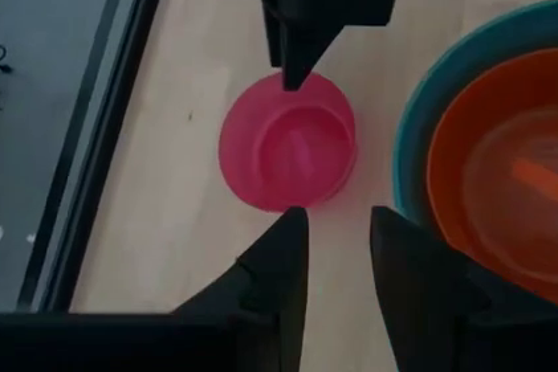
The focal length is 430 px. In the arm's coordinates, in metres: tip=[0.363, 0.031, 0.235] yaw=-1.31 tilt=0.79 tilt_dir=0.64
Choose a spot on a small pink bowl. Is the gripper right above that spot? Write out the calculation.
Small pink bowl: at (284, 148)
Going straight down, the gripper lands at: (431, 289)
Offset right in the image: about -0.115 m
Offset up in the image: about 0.124 m
Image right, in the arm's axes = (cos(yaw), sin(yaw)) = (cos(-1.31), sin(-1.31)) = (0.258, -0.966)
Image up, in the arm's axes = (-sin(yaw), cos(yaw)) = (0.966, 0.258)
Move = offset right * image right + offset up * image up = -0.115 * (0.258, -0.966) + 0.124 * (0.966, 0.258) = (0.090, 0.143) m
Goal = tip + move = (0.363, 0.031) + (0.090, 0.143) = (0.453, 0.174) m
Distance to move = sqrt(0.090^2 + 0.143^2) = 0.169 m
Lined up (within 0.02 m)? 0.169 >= 0.02, so no
